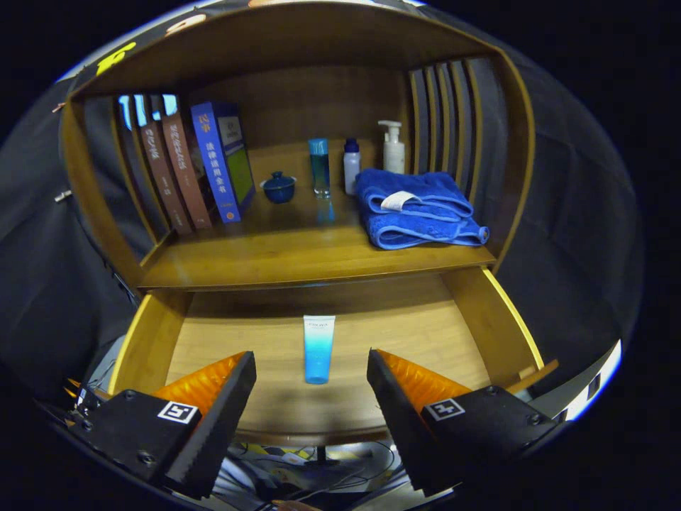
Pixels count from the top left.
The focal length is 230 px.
Operator: Out of the point at <153, 262> and the point at <343, 416>, which is closer in? Reply in plain English.
Robot: Going with the point at <343, 416>.
Operator: Taking depth into account, what's the distance between the opened drawer at <494, 319> and the point at <418, 150> (mm)? Reply in plain English.
Robot: Just about 419 mm.
Operator: How far from the camera would you say the opened drawer at <494, 319> is (mm)? Reply in plain English.
Robot: Estimated at 247 mm.
Operator: Estimate the distance from the camera to the point at <379, 262>. I need it in mm. Reply in plain English.
Robot: About 278 mm.
Operator: the depth at the point at <320, 248> (mm)? Reply in plain English.
Robot: 313 mm.
